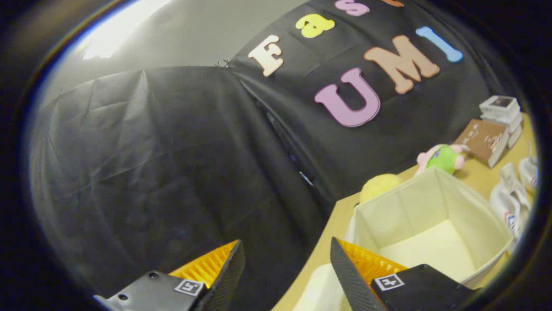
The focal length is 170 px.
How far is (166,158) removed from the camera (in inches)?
25.08

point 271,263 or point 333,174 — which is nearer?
point 271,263

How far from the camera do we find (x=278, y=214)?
32.38 inches

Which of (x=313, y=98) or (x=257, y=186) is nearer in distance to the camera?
(x=257, y=186)

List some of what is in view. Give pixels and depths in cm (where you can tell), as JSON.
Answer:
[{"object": "yellow plush", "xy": [380, 184], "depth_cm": 48.2}, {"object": "black cloth wall", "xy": [167, 167], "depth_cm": 62.2}, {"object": "wooden table", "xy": [331, 226], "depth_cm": 67.6}, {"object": "shoes", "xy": [514, 197]}, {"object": "green-and-pink toy", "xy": [443, 157]}, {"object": "storage box", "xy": [474, 209]}]

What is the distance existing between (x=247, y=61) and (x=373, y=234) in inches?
52.64

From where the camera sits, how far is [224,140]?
2.814 feet

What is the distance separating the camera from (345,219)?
642mm

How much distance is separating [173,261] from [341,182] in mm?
1032

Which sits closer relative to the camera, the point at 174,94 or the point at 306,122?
the point at 174,94

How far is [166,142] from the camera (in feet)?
2.206

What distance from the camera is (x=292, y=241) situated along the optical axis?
0.791 meters

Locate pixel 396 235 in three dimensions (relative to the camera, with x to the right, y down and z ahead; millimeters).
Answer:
(268, 198, 278)

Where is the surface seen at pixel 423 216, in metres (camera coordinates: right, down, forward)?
(0.309, 0.135, 0.244)

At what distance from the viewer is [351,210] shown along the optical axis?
0.670 metres

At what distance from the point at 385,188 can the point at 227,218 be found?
0.620 m

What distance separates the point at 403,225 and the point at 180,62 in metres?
1.877

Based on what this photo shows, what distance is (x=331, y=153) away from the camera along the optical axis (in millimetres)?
1015
